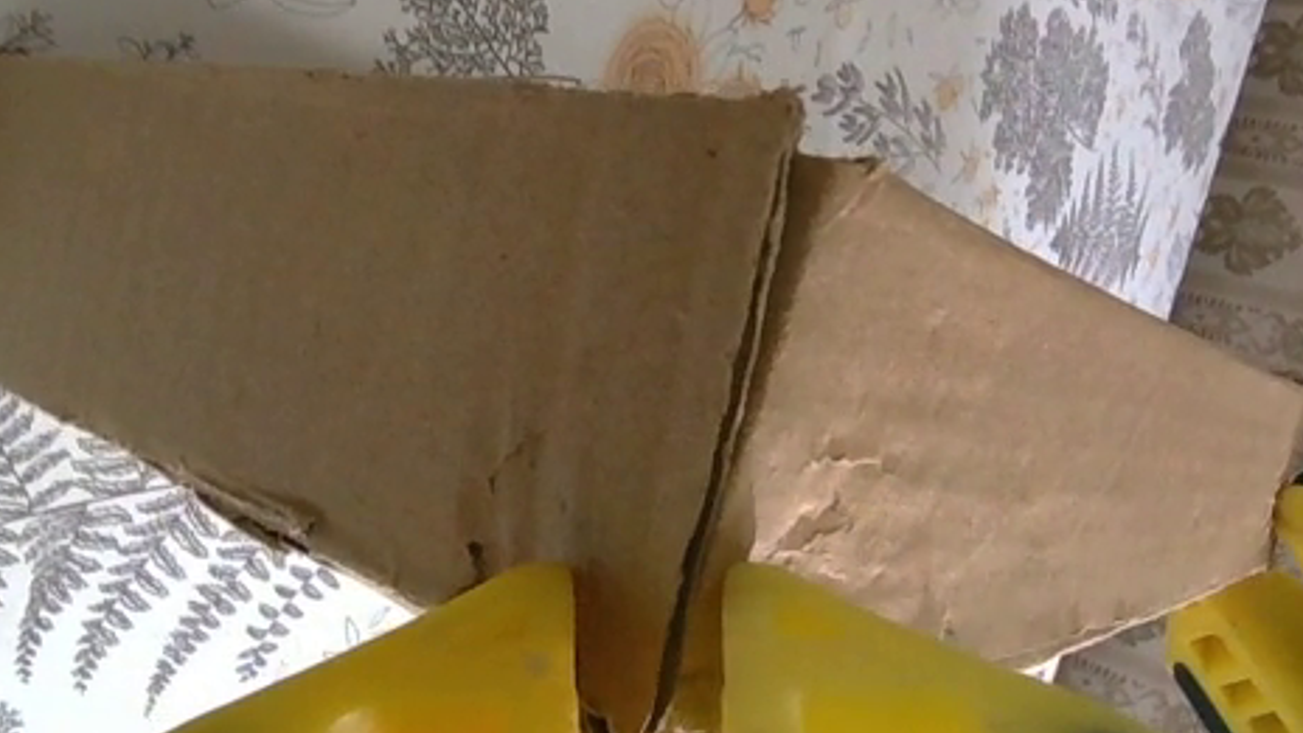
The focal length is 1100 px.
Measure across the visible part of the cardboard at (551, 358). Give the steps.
True size ~ 17.8 cm
Edge pixels: (33, 59), (1057, 650)
Apparent size = sqrt((1057 - 33)**2 + (650 - 59)**2) = 1182 px
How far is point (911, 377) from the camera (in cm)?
10.6
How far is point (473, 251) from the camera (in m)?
0.099
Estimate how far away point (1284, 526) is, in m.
0.283
